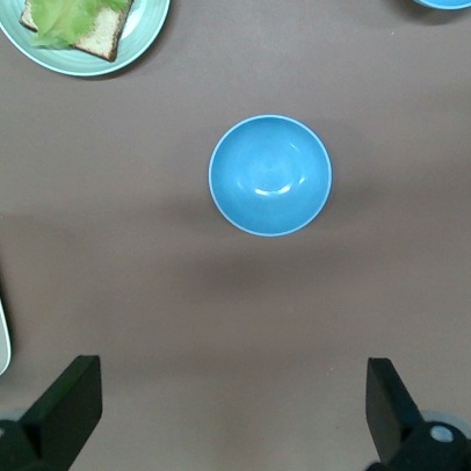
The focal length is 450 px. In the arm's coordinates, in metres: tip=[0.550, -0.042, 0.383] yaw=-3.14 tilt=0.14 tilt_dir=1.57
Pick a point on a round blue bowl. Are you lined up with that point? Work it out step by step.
Round blue bowl: pixel (269, 164)
Where the gripper would land: (255, 178)
Error right in the image ≈ 0.017 m
Error up in the image ≈ 0.016 m
Image right, in the arm's axes = (cos(yaw), sin(yaw)) = (cos(-3.14), sin(-3.14)) = (-1.000, -0.002)
Image up, in the arm's axes = (-sin(yaw), cos(yaw)) = (0.002, -1.000)
Move = error right · image right + error up · image up = 0.017 · (-1.000, -0.002) + 0.016 · (0.002, -1.000) = (-0.017, -0.016) m
New position = tip + move = (0.550, -0.042) + (-0.017, -0.016) = (0.533, -0.058) m
Length of the move = √((-0.017)² + (-0.016)²) = 0.023 m
Lined up (within 0.02 m)? 0.023 ≥ 0.02, so no
